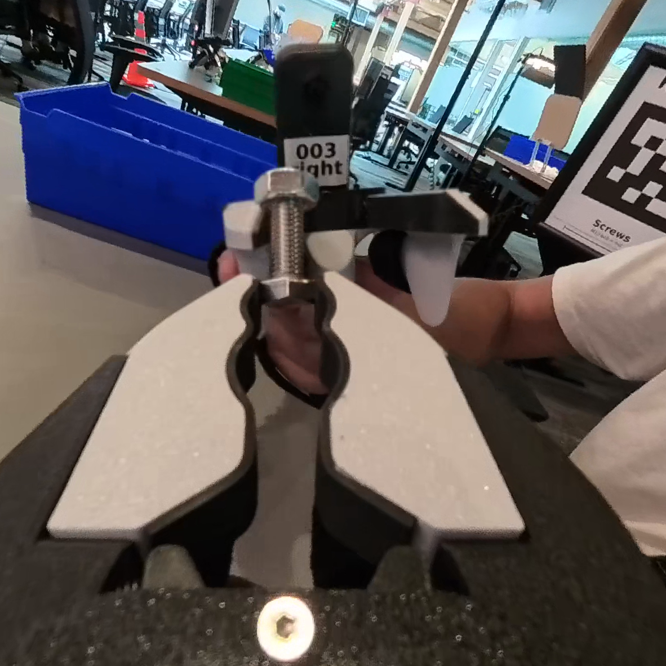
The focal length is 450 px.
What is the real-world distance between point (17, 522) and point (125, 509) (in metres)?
0.01

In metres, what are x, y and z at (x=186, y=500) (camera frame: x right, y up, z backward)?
(-0.022, -0.024, -0.066)

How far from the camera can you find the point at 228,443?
75 mm

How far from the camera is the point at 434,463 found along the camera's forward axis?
0.245ft

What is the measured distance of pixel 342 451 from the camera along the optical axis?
0.07 m

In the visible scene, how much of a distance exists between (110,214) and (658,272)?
50.6 cm

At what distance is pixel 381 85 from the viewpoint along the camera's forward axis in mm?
3846

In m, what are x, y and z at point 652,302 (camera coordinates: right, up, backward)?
(0.265, 0.027, -0.411)

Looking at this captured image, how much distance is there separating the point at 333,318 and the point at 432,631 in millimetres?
67

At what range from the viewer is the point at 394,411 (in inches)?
3.28

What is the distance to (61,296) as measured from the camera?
0.33 metres

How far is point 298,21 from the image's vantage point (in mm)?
2318

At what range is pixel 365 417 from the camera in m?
0.08

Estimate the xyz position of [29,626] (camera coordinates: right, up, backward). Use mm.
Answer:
(-36, -34, -51)

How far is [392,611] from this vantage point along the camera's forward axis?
5.3 centimetres
